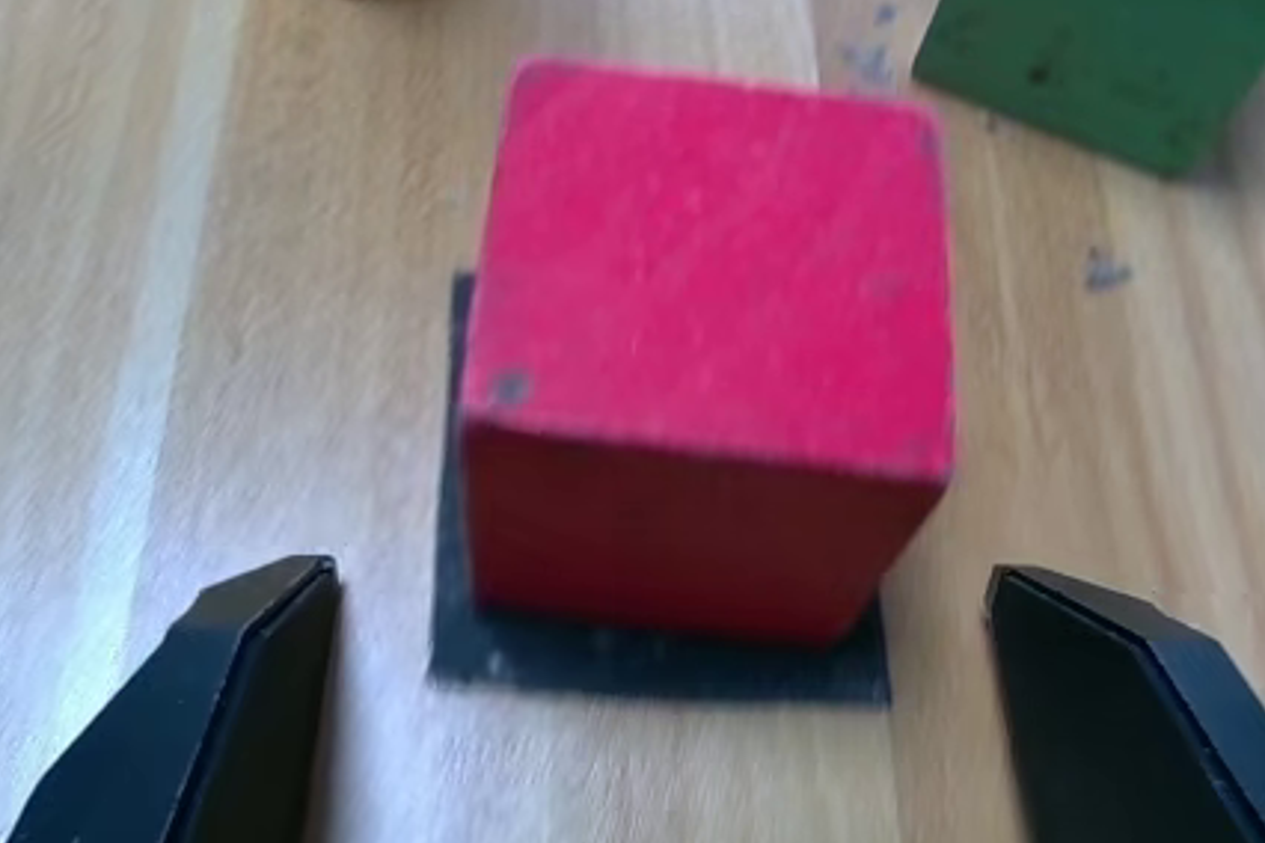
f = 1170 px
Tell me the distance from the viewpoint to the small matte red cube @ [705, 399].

93 mm

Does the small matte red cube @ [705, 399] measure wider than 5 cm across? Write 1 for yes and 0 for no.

0

